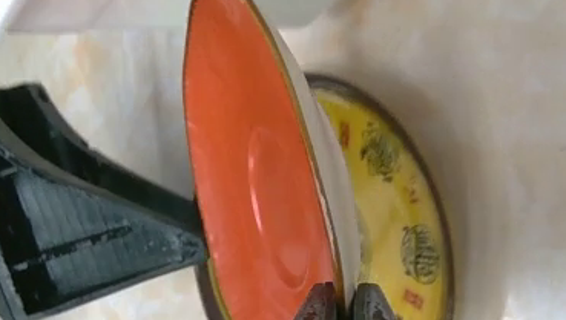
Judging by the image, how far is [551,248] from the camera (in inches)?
8.36

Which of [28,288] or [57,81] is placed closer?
[28,288]

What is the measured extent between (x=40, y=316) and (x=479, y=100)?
202 millimetres

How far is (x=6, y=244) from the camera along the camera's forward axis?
11.21 inches

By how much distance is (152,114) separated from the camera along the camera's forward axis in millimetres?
387

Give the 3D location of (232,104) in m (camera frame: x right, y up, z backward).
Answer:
(-0.013, 0.015, -0.189)

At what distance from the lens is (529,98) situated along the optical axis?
217 mm

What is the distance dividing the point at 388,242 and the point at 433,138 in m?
0.044

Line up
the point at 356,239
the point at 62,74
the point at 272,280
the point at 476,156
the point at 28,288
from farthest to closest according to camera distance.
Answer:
the point at 62,74 → the point at 28,288 → the point at 476,156 → the point at 272,280 → the point at 356,239

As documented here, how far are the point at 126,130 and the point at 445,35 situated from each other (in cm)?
22.6

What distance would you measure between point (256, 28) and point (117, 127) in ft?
0.905

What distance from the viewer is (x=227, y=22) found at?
0.560 feet

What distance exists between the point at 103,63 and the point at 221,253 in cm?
24.3

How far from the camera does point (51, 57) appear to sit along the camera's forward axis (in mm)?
475

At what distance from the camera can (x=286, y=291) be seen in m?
0.183

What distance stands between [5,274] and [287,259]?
0.153 meters

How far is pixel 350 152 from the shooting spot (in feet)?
0.880

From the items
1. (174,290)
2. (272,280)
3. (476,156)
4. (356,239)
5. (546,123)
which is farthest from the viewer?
(174,290)

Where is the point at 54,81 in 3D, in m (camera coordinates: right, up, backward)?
(-0.151, 0.052, -0.472)

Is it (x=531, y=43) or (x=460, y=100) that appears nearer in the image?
(x=531, y=43)

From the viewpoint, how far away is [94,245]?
29.3 centimetres

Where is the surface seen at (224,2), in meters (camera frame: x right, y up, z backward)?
(-0.014, 0.038, -0.168)
